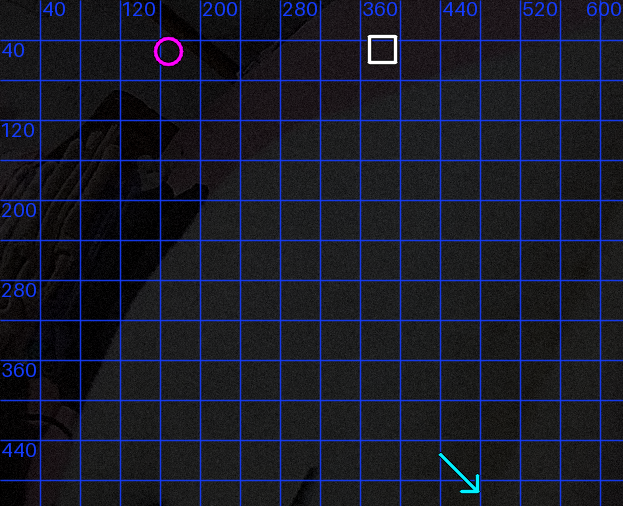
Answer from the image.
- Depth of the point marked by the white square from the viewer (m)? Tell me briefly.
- About 0.51 metres from the camera.
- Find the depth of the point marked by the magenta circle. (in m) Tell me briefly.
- 2.40 metres or so.
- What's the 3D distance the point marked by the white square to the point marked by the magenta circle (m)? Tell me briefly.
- Estimated: 2.25 metres.
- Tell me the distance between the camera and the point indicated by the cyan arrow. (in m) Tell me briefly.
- Looks like 0.07 metres.
